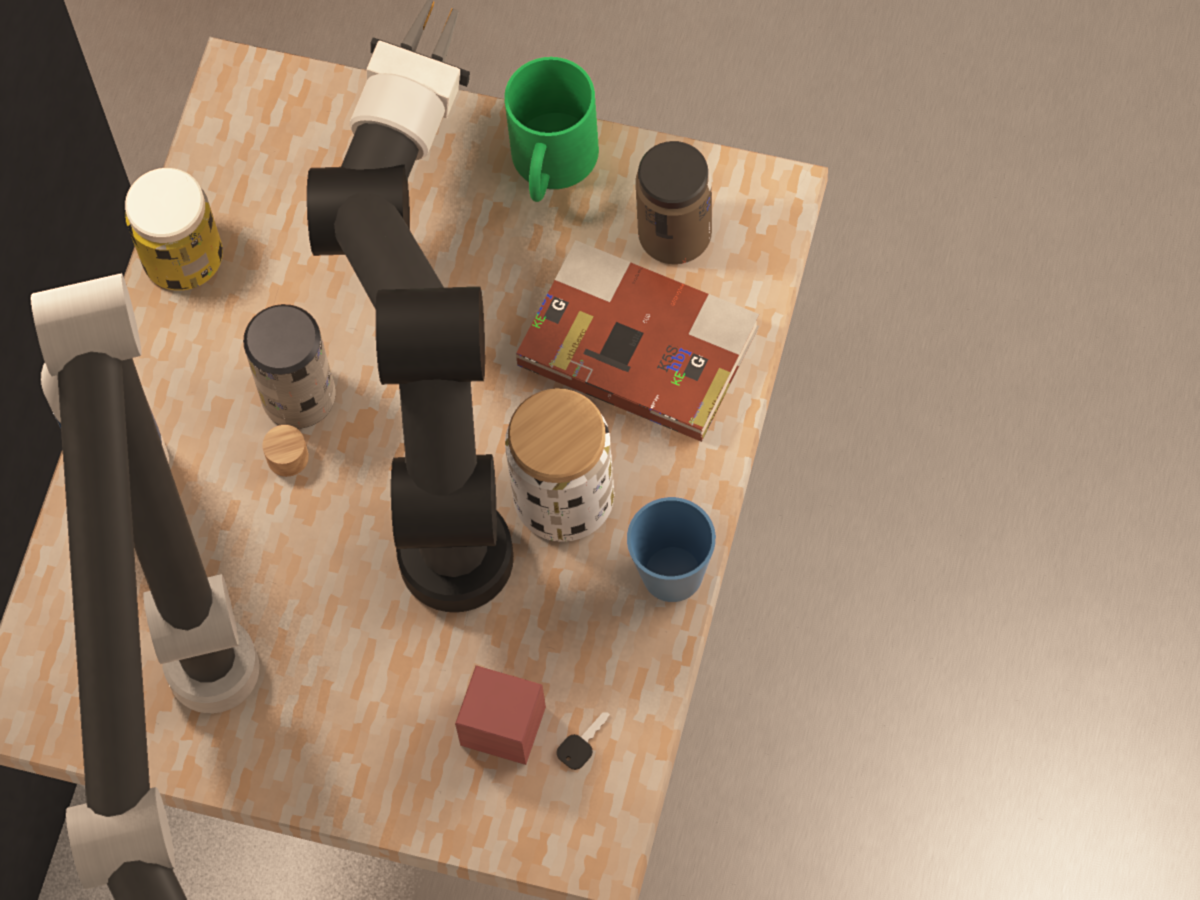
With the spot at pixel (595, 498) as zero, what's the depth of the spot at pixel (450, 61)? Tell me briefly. Something like 132 centimetres.
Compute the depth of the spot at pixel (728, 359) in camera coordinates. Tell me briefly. About 277 centimetres from the camera.
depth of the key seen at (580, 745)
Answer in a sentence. It's roughly 266 centimetres from the lens.
